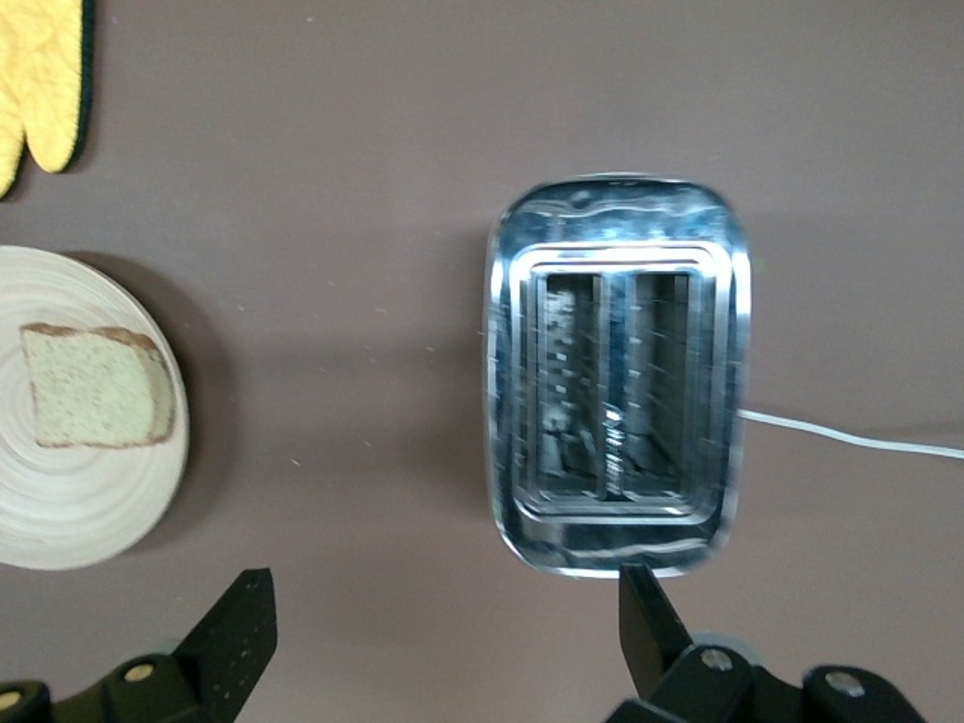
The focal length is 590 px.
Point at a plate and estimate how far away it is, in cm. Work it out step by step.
Location: (76, 503)
Endpoints: (94, 270), (94, 562)
Apparent size = 562 - 270 = 292 px
Real size: about 27.9 cm
Distance = focal length * real size / apparent size = 590 * 27.9 / 292 = 56.4 cm
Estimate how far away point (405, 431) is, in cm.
55.0
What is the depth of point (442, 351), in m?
0.537
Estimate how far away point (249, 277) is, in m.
0.540
